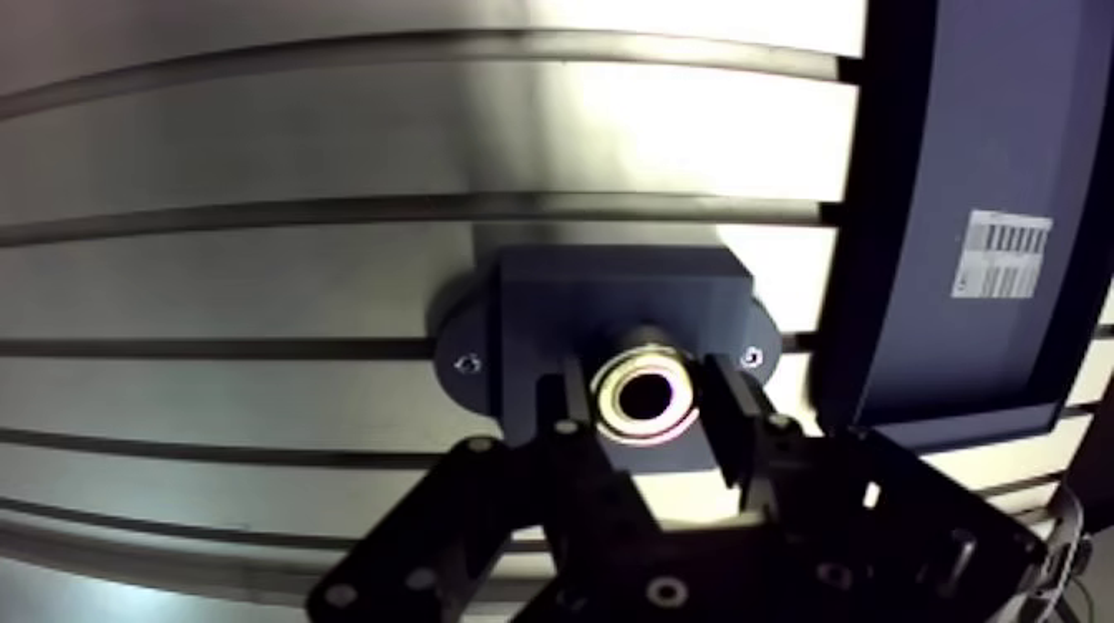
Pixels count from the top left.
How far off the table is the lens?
~19 centimetres
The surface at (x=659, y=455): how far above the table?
~3 centimetres
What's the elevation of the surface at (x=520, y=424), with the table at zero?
~3 centimetres
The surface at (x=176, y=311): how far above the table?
~0 centimetres
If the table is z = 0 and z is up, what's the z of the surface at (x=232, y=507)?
~0 centimetres
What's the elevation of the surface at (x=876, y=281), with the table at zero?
~2 centimetres
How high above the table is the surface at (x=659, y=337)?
~3 centimetres
